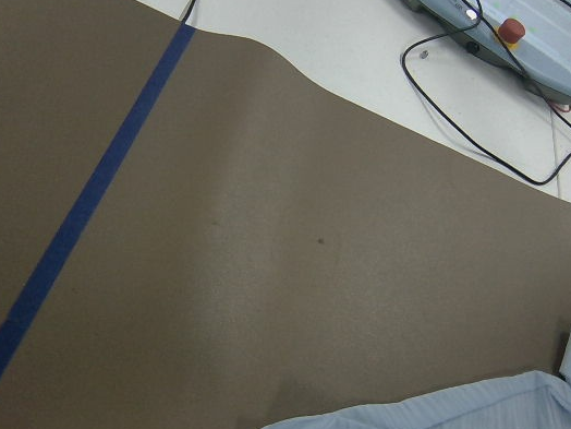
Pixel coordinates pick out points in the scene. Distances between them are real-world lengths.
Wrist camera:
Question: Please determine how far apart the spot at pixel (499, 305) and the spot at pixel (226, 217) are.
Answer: 17.4 centimetres.

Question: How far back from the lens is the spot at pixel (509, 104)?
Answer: 60.3 centimetres.

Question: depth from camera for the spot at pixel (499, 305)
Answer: 30.7 centimetres.

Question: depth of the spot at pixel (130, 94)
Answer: 28.5 centimetres.

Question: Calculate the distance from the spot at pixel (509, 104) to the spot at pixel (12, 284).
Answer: 56.7 centimetres.

